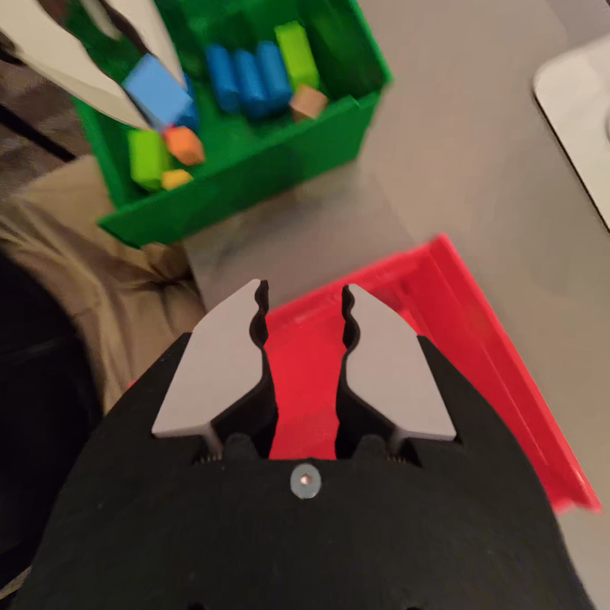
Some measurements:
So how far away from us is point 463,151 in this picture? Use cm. 30.1
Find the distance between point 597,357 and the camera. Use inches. 10.7
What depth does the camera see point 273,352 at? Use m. 0.300
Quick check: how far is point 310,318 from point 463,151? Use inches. 10.5
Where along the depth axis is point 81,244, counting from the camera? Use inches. 13.1
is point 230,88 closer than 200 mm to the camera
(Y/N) N
